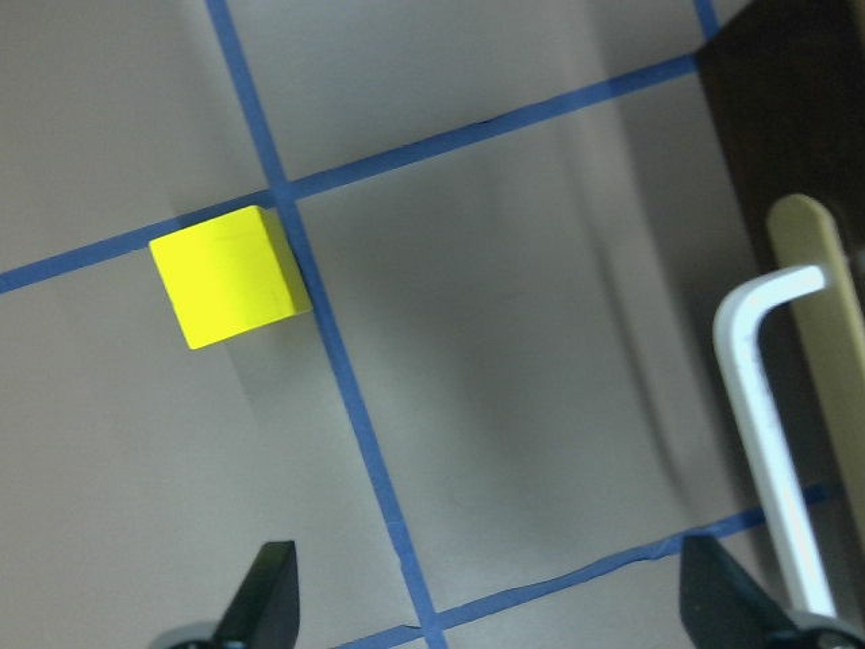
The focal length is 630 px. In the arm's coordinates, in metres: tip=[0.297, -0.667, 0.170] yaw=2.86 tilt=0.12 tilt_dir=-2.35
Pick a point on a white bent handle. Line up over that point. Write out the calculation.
White bent handle: at (744, 310)
Where the gripper would land: (444, 433)
Offset right in the image ≈ 0.080 m
Offset up in the image ≈ 0.059 m
Image right, in the arm's axes = (cos(yaw), sin(yaw)) = (cos(2.86), sin(2.86)) = (-0.961, 0.278)
Image up, in the arm's axes = (-sin(yaw), cos(yaw)) = (-0.278, -0.961)
Move = offset right * image right + offset up * image up = 0.080 * (-0.961, 0.278) + 0.059 * (-0.278, -0.961) = (-0.093, -0.034) m
New position = tip + move = (0.297, -0.667) + (-0.093, -0.034) = (0.204, -0.701) m
Length of the move = sqrt((-0.093)^2 + (-0.034)^2) = 0.099 m
Lined up to begin with (within 0.02 m)? 0.099 >= 0.02, so no
